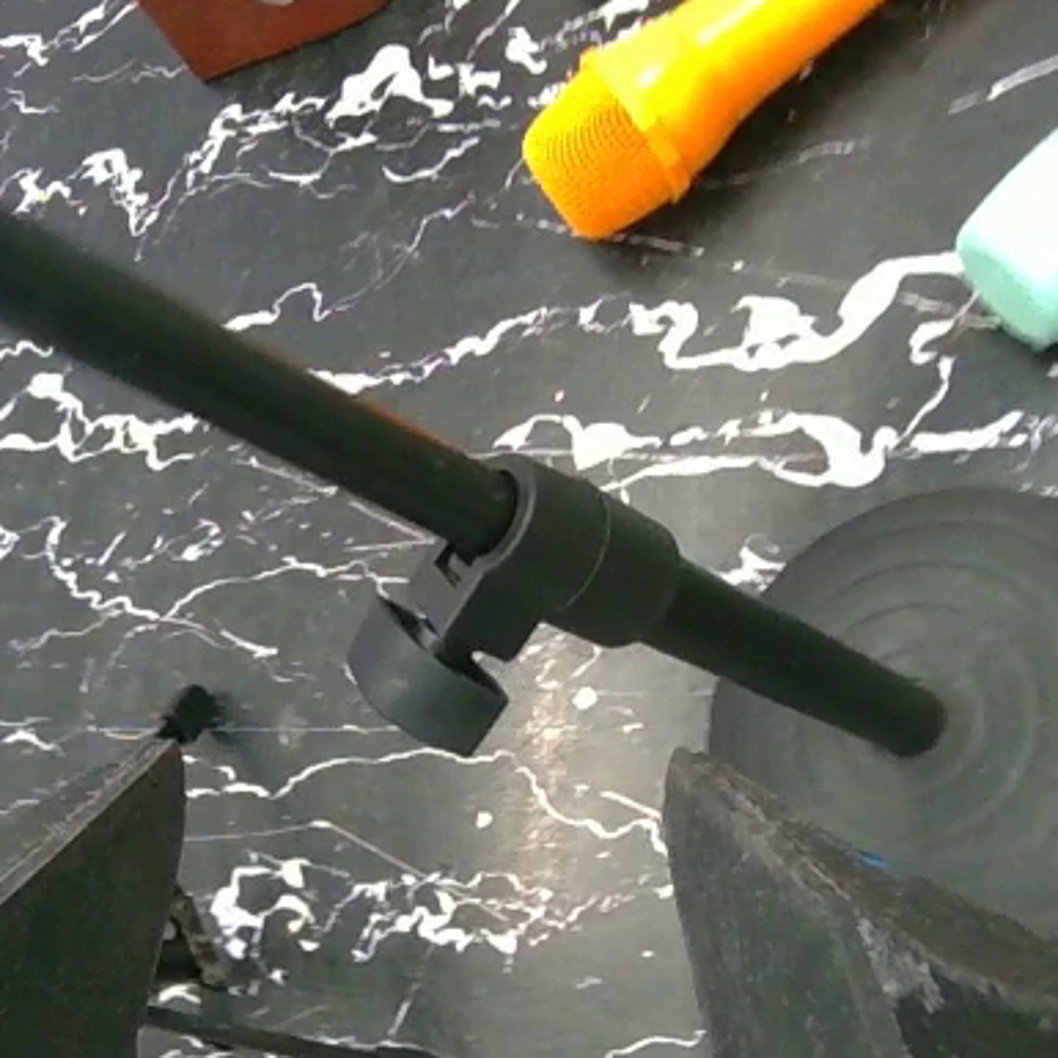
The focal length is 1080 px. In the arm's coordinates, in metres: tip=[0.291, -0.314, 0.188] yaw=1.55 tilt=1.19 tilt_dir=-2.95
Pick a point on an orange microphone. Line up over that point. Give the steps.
Orange microphone: pixel (655, 103)
Where the gripper would land: (727, 850)
Offset right in the picture ≈ 0.006 m, after correcting for the viewing angle (in raw pixels, the point is left of the landing spot)
Offset up in the picture ≈ 0.204 m
Picture right, in the arm's axes = (cos(yaw), sin(yaw)) = (cos(1.55), sin(1.55)) = (0.021, 1.000)
Picture up, in the arm's axes = (-sin(yaw), cos(yaw)) = (-1.000, 0.021)
Move = offset right · picture right + offset up · picture up = 0.006 · (0.021, 1.000) + 0.204 · (-1.000, 0.021) = (-0.204, 0.010) m
Goal = tip + move = (0.291, -0.314) + (-0.204, 0.010) = (0.087, -0.304) m
Length of the move = √((-0.204)² + 0.010²) = 0.204 m
Lined up already (within 0.02 m)? 0.204 ≥ 0.02, so no
